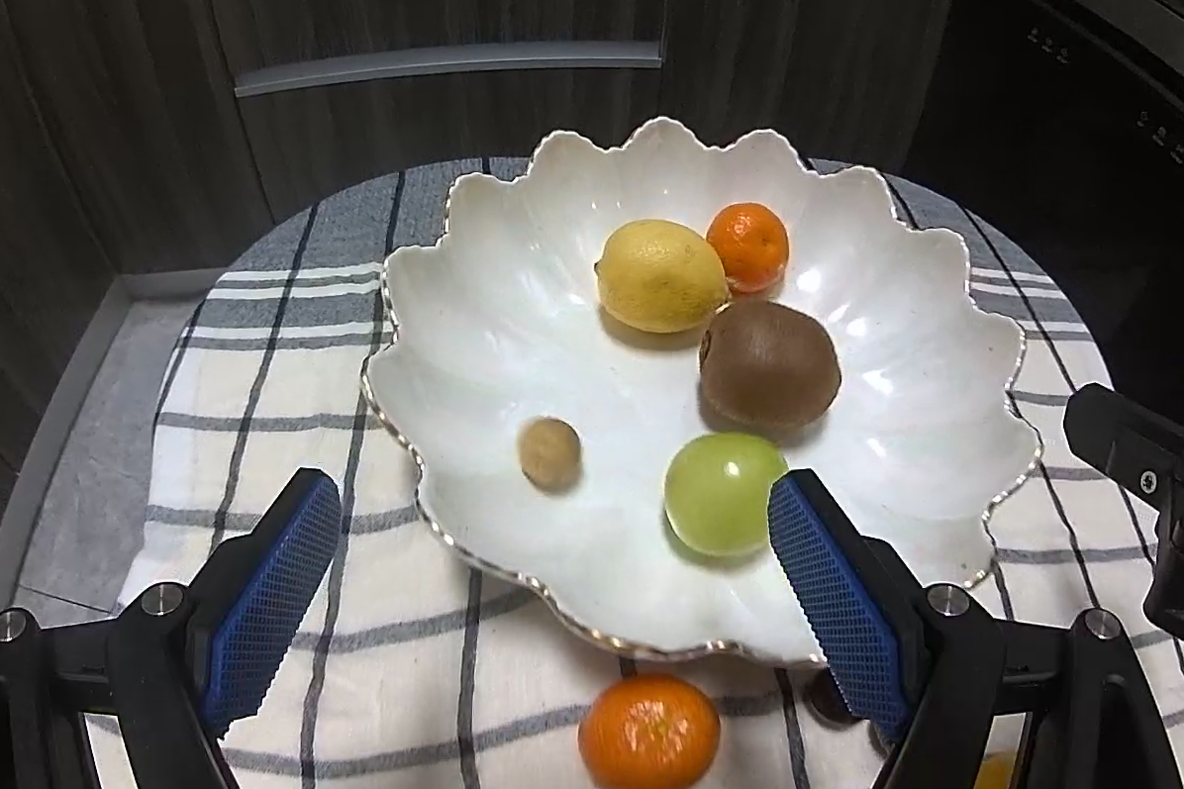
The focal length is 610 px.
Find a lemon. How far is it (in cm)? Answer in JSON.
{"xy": [662, 279], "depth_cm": 27.3}
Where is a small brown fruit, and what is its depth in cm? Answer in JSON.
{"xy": [547, 444], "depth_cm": 23.7}
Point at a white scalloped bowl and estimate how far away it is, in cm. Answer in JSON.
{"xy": [503, 338], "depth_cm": 29.2}
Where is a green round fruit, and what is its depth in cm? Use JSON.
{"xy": [718, 480], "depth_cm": 20.2}
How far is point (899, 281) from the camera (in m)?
0.289
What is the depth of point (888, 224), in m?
0.295
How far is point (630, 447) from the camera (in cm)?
26.5
